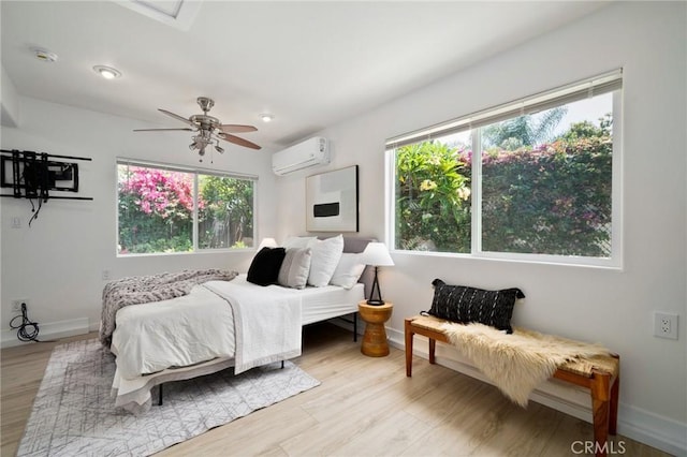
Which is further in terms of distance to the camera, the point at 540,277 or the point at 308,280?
the point at 308,280

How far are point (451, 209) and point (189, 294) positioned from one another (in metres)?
2.37

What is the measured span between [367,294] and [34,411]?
2674 millimetres

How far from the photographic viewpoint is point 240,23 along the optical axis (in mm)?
1924

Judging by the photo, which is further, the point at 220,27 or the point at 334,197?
the point at 334,197

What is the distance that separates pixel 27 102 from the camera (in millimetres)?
2996

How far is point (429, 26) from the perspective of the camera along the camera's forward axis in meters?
1.95

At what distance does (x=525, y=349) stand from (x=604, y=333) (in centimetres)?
53

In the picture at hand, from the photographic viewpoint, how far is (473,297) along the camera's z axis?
222cm

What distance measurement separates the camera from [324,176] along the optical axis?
3.91 meters

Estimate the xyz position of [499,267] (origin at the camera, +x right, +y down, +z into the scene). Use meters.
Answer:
(1.19, 0.30, 2.24)

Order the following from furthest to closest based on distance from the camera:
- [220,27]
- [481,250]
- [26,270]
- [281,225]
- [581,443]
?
[281,225] > [26,270] > [481,250] > [220,27] > [581,443]

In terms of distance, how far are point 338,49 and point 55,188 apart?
10.8 feet

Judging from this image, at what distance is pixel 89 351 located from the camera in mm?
2793

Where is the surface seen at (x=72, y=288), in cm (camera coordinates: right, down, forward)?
(-298, 66, 324)

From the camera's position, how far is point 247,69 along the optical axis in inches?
96.8

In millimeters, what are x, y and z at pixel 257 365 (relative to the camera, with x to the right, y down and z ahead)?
(-657, 1040, 2236)

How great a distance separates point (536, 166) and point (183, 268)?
411cm

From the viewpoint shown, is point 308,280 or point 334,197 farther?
point 334,197

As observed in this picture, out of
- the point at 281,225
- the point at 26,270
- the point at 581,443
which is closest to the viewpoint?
the point at 581,443

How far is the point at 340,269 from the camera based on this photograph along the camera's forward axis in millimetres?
3143

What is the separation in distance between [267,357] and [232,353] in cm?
31

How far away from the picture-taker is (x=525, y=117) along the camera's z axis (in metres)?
2.24
